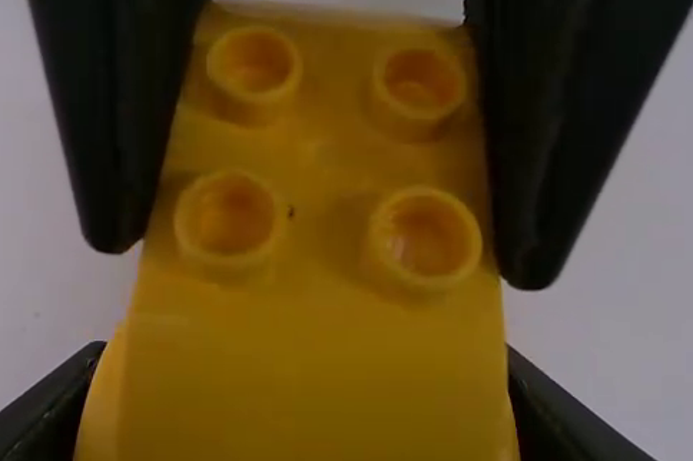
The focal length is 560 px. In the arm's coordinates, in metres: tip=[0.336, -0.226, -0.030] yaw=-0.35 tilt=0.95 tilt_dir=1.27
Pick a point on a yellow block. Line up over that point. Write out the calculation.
Yellow block: pixel (308, 352)
Going straight down, the gripper lands at: (290, 375)
Gap right in the image ≈ 0.005 m
Gap up in the image ≈ -0.005 m, after correcting for the viewing angle (in raw pixels, the point is above the landing spot)
Image right, in the arm's axes = (cos(yaw), sin(yaw)) = (cos(-0.35), sin(-0.35)) = (0.939, -0.343)
Image up, in the arm's axes = (-sin(yaw), cos(yaw)) = (0.343, 0.939)
Move = gap right × image right + gap up × image up = 0.005 × (0.939, -0.343) + (-0.005) × (0.343, 0.939) = (0.003, -0.006) m
Target = tip + move = (0.336, -0.226) + (0.003, -0.006) = (0.339, -0.232) m
Length of the move = √(0.003² + (-0.006)²) = 0.007 m
Lined up before the move (within 0.02 m)? 0.007 < 0.02, so yes
